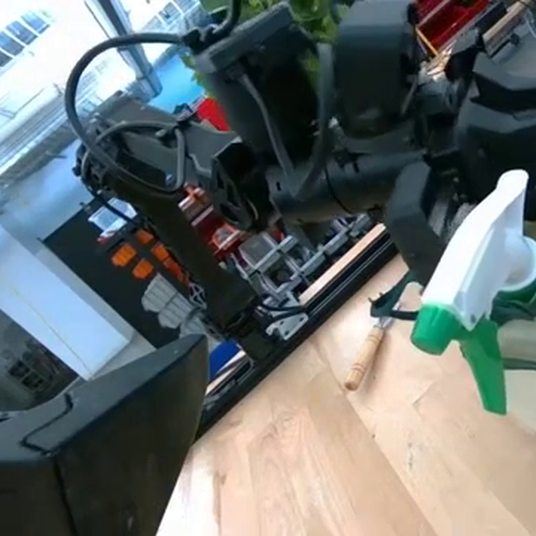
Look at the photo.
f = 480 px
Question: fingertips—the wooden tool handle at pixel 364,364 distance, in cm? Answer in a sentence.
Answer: I estimate 44.6 cm.

